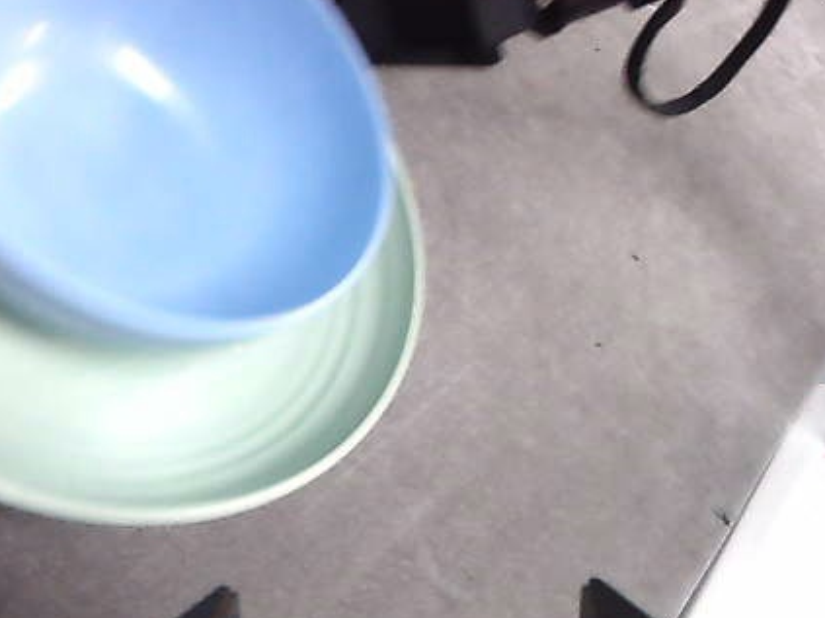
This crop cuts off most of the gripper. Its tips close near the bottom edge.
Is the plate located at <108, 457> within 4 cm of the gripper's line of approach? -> no
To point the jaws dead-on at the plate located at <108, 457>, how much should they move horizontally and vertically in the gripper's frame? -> 97 mm to the left; 45 mm down
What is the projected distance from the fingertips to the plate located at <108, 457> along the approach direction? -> 152 mm
